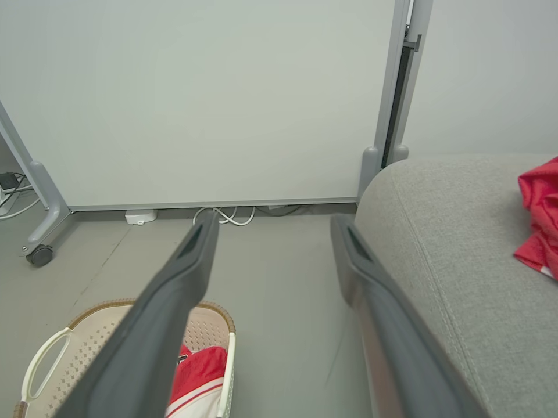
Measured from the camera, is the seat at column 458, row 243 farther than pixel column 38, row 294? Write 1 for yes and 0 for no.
0
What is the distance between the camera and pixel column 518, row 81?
63.5 centimetres.
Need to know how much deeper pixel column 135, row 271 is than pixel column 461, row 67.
13.8 centimetres.
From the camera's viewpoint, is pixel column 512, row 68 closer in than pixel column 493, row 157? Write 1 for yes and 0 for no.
0
